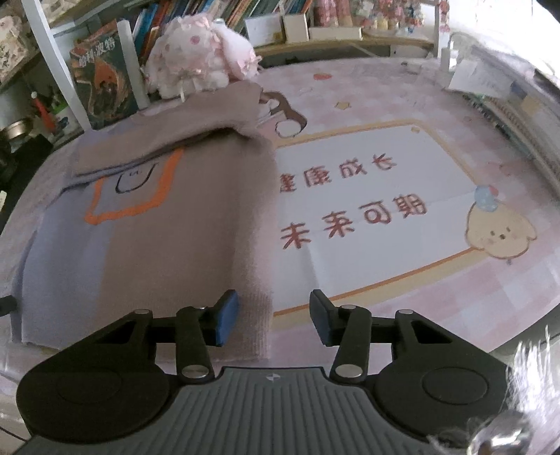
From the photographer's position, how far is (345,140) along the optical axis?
28.3 cm

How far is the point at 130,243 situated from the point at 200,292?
103 millimetres

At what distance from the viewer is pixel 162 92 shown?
458mm

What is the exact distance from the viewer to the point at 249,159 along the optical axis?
0.27 m

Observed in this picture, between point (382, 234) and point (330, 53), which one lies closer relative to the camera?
point (382, 234)

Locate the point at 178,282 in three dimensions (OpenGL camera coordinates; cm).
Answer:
(-7.3, -3.9, -19.8)

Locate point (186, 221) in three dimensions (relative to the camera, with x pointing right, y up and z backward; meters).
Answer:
(-0.079, 0.012, -0.238)

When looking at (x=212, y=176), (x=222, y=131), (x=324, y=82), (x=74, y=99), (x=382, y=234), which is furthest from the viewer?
(x=74, y=99)

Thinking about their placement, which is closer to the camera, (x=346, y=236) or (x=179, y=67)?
(x=346, y=236)

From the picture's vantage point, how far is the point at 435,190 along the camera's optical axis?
217 mm

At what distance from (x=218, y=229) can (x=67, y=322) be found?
0.599 ft

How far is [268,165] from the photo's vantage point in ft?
0.85

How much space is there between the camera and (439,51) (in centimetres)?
44.5

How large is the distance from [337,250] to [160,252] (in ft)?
0.50

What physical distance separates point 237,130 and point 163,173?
105 mm

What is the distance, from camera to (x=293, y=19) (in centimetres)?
44.1

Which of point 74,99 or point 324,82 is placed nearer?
point 324,82

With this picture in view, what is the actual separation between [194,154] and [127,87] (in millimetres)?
317

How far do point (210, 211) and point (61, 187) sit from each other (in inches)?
11.93

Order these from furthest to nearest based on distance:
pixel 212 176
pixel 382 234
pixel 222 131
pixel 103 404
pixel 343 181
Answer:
pixel 222 131 > pixel 212 176 > pixel 343 181 > pixel 382 234 > pixel 103 404

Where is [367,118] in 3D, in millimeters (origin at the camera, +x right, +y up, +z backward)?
(129, 152, -306)

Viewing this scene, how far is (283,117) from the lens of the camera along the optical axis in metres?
0.34

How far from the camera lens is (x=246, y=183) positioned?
0.25m
